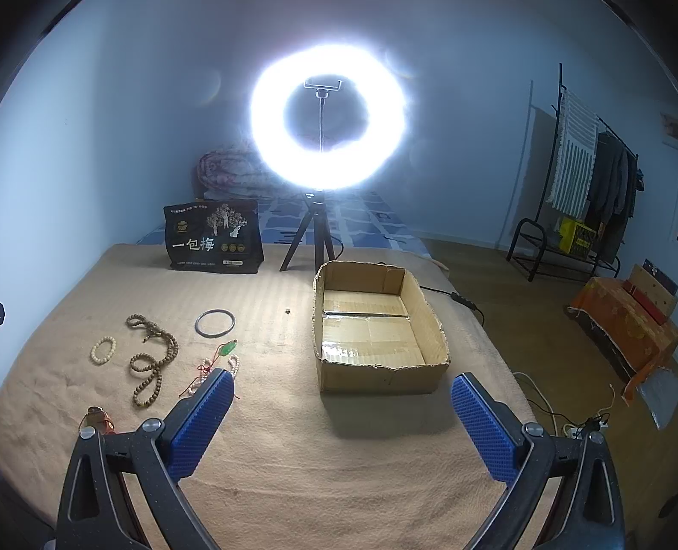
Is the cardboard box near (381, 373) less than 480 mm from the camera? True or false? True
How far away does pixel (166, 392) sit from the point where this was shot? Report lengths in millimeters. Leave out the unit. 272
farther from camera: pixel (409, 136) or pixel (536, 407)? pixel (409, 136)
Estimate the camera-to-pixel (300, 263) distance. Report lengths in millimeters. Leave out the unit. 635
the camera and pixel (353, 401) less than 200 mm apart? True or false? False
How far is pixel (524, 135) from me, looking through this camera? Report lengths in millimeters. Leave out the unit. 1514
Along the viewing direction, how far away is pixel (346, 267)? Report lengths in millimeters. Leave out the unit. 513
